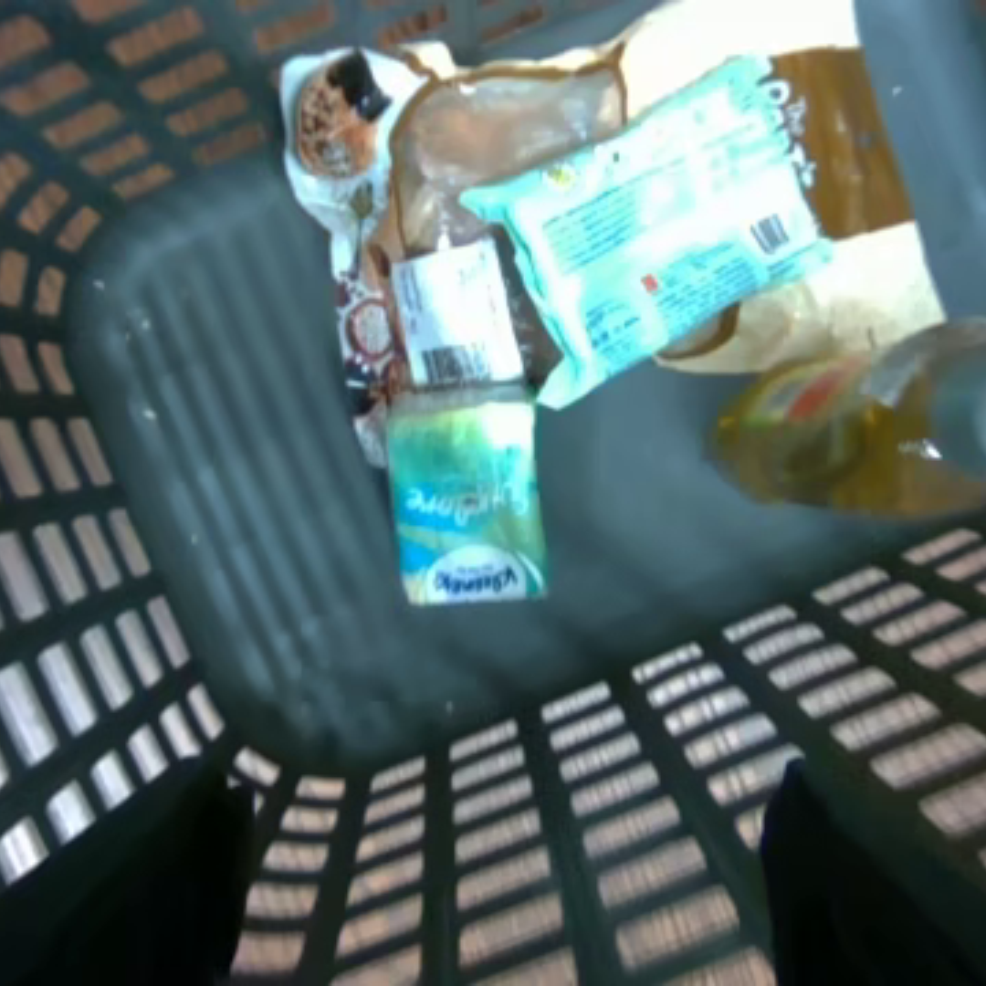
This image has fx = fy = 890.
one word, left or right: which side of the green-white packet at (469, 499) is the teal wrapper at (675, 220) on in the picture?
Right.

Which is it in the photo: is the teal wrapper at (675, 220) up or down from the green-white packet at (469, 499)?
Up.

